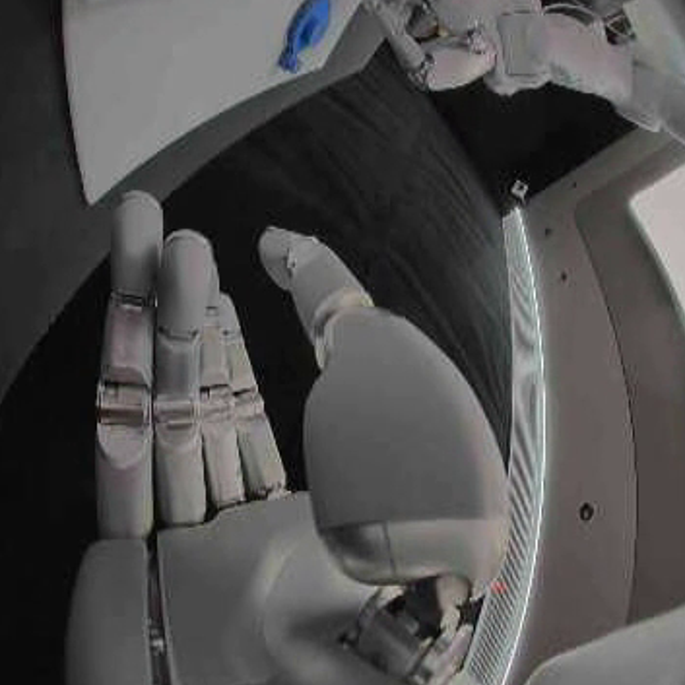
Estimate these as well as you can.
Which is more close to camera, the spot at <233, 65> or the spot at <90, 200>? The spot at <90, 200> is nearer the lens.
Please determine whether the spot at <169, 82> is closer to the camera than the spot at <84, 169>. No
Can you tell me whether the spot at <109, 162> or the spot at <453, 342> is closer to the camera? It looks like the spot at <109, 162> is nearer.
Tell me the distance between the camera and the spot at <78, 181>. Looks like 0.099m.
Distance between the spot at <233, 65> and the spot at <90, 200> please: I'd say 0.150m.
